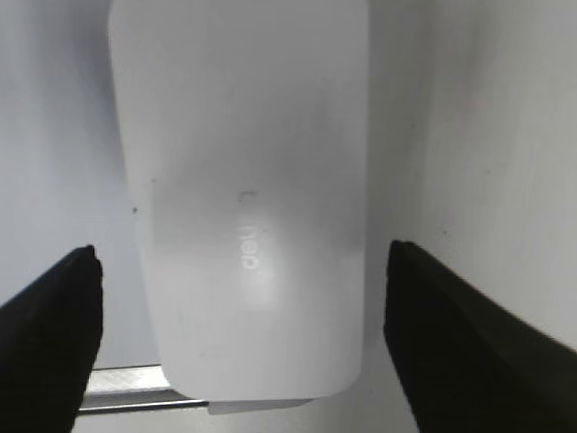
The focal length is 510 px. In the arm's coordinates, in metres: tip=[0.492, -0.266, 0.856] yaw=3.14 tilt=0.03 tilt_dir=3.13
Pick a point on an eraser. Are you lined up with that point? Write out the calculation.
Eraser: at (241, 150)
Spot straight below the gripper: (239, 235)
Error right in the image ≈ 0.001 m
Error up in the image ≈ 0.024 m
Image right, in the arm's axes = (cos(yaw), sin(yaw)) = (cos(3.14), sin(3.14)) = (-1.000, 0.002)
Image up, in the arm's axes = (-sin(yaw), cos(yaw)) = (-0.002, -1.000)
Move = error right × image right + error up × image up = 0.001 × (-1.000, 0.002) + 0.024 × (-0.002, -1.000) = (-0.001, -0.024) m
Target = tip + move = (0.492, -0.266) + (-0.001, -0.024) = (0.491, -0.290) m
Length of the move = √((-0.001)² + (-0.024)²) = 0.024 m
Lined up (within 0.02 m)? 0.024 ≥ 0.02, so no
